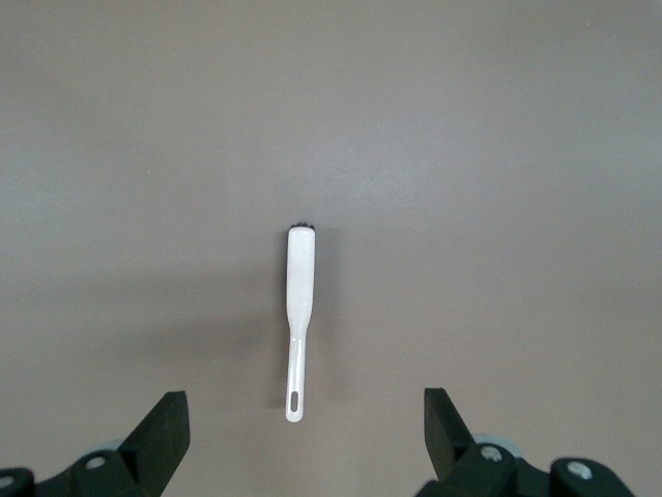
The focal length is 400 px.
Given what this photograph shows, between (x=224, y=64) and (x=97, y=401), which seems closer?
(x=224, y=64)

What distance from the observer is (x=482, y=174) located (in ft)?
2.056

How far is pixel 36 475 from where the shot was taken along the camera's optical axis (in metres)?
0.632

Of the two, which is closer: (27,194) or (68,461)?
(27,194)

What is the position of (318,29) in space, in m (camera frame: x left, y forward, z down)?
(0.018, 0.592, -0.325)

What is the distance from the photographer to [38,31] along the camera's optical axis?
572 millimetres

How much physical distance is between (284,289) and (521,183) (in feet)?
1.347

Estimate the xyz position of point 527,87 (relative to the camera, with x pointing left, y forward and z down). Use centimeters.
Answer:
(-30.6, 61.7, -25.0)

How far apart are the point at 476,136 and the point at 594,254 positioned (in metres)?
0.278

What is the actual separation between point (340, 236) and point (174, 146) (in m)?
0.283

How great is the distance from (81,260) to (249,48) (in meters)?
0.407

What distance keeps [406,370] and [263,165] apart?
0.398 metres

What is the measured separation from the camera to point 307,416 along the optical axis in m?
0.651

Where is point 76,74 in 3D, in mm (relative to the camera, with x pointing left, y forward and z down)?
(371, 581, -254)

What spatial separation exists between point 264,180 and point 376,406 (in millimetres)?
405

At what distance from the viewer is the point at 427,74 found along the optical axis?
607 millimetres

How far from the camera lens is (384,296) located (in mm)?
638

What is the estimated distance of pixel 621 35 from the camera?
61.7 centimetres

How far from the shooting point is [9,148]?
58.6 centimetres

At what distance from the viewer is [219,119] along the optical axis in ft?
1.960

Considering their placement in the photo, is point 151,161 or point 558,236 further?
point 558,236
